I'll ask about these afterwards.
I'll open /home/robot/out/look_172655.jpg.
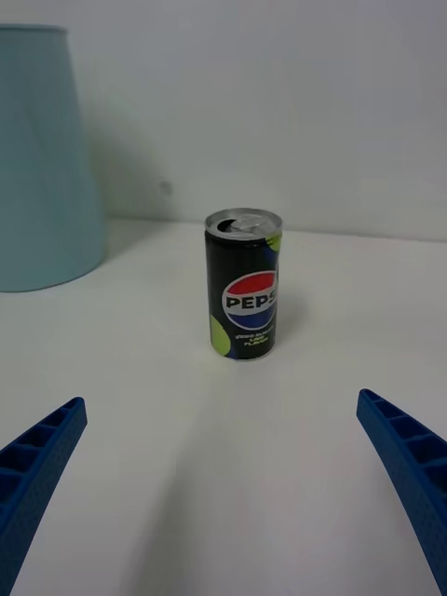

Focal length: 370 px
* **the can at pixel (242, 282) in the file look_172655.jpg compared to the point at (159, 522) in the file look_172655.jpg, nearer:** the point at (159, 522) in the file look_172655.jpg
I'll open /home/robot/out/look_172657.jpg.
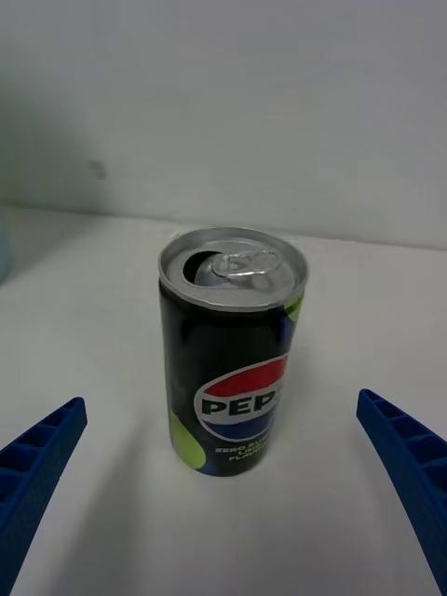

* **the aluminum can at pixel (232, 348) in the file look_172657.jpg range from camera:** 11.9 centimetres
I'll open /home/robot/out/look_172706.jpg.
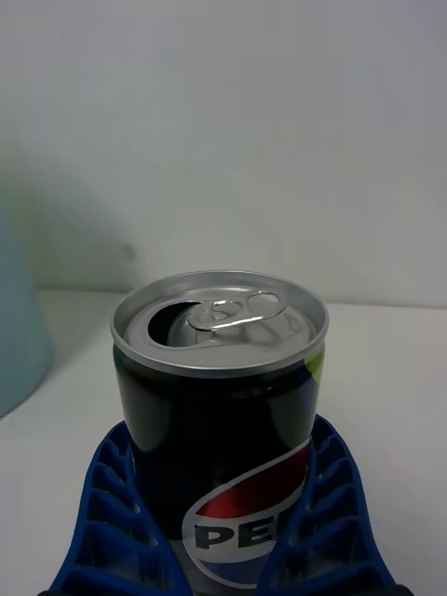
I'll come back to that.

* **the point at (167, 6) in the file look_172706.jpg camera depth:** 26.6 centimetres
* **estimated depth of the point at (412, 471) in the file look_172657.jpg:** 9.7 centimetres
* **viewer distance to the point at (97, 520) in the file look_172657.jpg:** 15.3 centimetres
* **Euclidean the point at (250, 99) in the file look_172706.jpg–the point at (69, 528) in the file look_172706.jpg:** 32.0 centimetres
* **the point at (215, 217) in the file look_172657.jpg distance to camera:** 37.5 centimetres
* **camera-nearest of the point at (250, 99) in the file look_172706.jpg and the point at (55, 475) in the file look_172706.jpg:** the point at (55, 475) in the file look_172706.jpg
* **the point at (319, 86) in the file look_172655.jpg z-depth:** 38.9 centimetres
